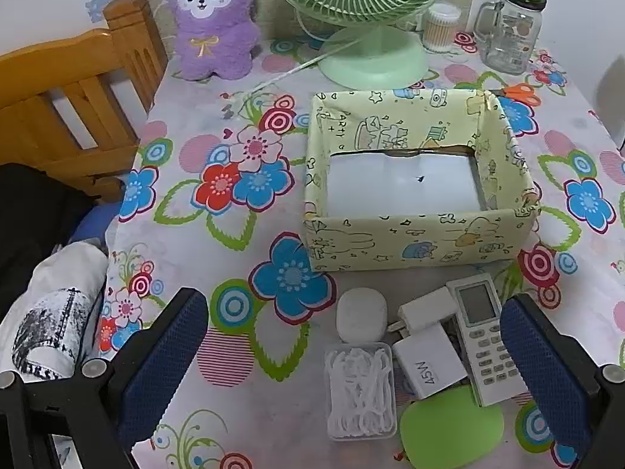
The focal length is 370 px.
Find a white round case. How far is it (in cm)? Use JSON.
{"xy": [361, 315], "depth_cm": 31.4}
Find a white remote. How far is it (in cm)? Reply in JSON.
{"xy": [482, 338], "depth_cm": 28.8}
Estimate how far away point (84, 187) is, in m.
0.77
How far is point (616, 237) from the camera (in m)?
0.38
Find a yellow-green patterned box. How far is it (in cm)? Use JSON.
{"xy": [417, 242], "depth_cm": 30.2}
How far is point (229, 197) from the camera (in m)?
0.41
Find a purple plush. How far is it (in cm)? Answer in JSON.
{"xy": [210, 9], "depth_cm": 45.2}
